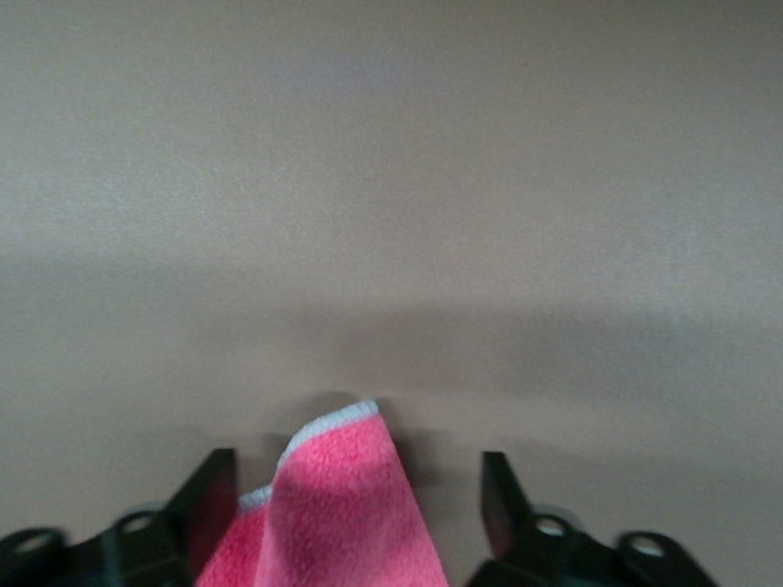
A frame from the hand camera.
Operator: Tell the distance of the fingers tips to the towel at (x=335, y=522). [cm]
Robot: 2.7 cm
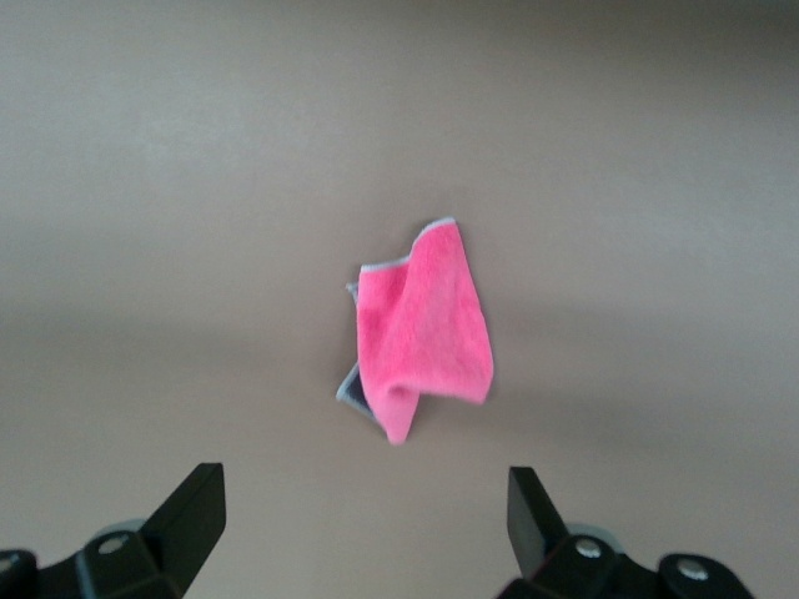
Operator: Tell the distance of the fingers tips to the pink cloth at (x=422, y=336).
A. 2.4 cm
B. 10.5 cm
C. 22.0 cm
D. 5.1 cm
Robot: C
